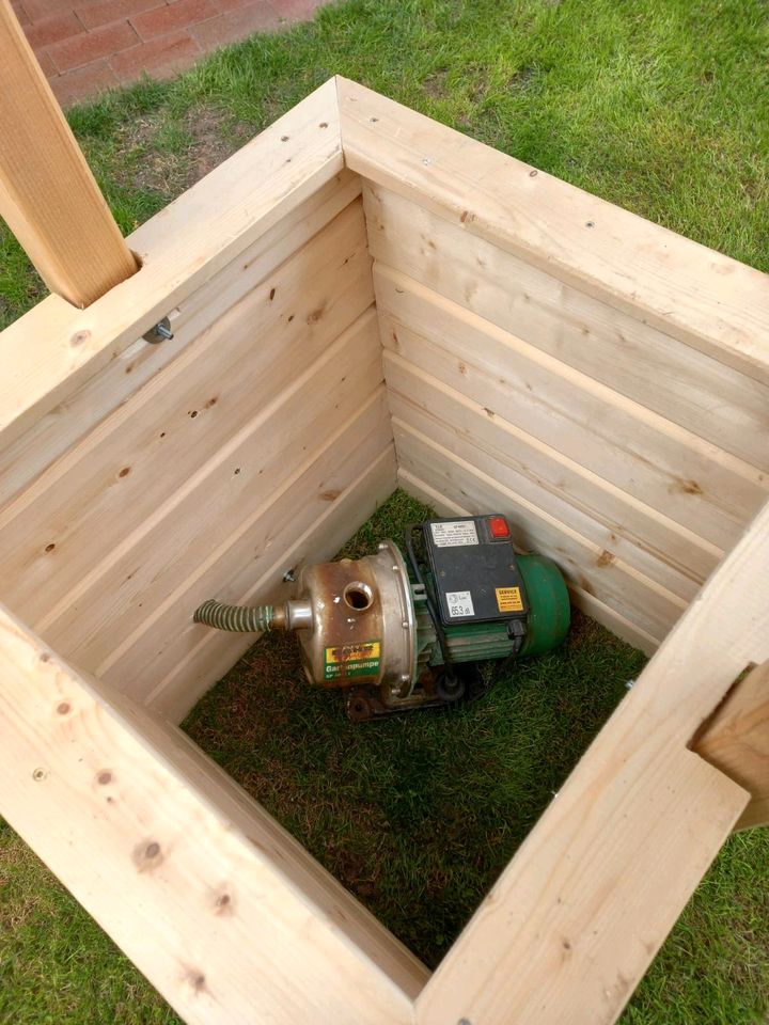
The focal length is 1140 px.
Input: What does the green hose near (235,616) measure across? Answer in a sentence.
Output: Side to side, the width of the green hose near (235,616) is about 0.03 metres.
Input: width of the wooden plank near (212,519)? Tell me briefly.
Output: Measured across, the wooden plank near (212,519) comes to 0.12 metres.
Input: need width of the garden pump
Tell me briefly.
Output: The true width of the garden pump is 0.21 metres.
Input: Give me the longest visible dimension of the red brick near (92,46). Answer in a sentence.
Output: The length of the red brick near (92,46) is about 0.15 metres.
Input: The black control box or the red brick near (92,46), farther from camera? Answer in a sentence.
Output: For the black control box versus the red brick near (92,46), the deeper object is the red brick.
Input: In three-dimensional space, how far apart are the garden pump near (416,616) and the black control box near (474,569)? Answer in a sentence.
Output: Between the garden pump near (416,616) and the black control box near (474,569), the distance is 0.09 metres.
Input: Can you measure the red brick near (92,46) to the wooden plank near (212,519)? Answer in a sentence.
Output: The segment joining the red brick near (92,46) and the wooden plank near (212,519) has a length of 1.10 metres.
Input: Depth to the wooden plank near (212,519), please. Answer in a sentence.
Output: The z-distance from the camera to the wooden plank near (212,519) is 1.33 metres.
